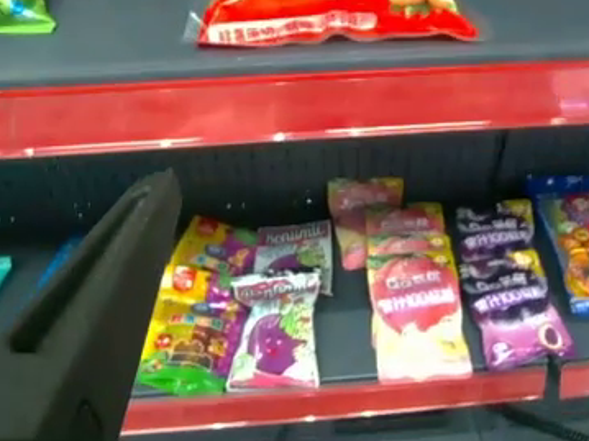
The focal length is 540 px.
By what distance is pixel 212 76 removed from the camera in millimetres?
326

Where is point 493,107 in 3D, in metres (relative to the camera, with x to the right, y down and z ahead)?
(0.122, -0.070, 0.322)

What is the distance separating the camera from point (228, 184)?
786 millimetres

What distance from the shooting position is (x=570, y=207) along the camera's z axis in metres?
0.721

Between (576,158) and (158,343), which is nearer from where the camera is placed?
(158,343)

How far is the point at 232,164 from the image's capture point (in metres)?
0.768

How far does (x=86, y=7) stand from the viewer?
0.407 meters

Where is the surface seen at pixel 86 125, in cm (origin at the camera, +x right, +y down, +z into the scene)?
(-12.3, -5.7, 33.6)

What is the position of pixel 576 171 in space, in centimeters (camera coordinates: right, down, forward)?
(42.1, -7.3, 76.9)

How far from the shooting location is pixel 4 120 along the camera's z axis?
0.340 meters

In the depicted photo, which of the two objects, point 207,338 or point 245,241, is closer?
point 207,338

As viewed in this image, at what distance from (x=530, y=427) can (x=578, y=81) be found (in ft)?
2.653

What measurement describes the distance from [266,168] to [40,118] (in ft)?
1.469

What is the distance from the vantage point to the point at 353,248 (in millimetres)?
740

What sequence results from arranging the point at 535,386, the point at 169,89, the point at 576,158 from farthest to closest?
1. the point at 576,158
2. the point at 535,386
3. the point at 169,89

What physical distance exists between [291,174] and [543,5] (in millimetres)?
457

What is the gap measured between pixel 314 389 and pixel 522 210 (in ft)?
1.259

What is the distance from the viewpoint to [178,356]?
638mm

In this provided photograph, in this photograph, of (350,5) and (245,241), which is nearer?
(350,5)

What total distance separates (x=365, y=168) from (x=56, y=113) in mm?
497

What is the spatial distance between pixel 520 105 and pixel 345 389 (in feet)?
1.327

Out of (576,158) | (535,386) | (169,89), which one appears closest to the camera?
(169,89)

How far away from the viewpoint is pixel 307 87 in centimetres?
32.1
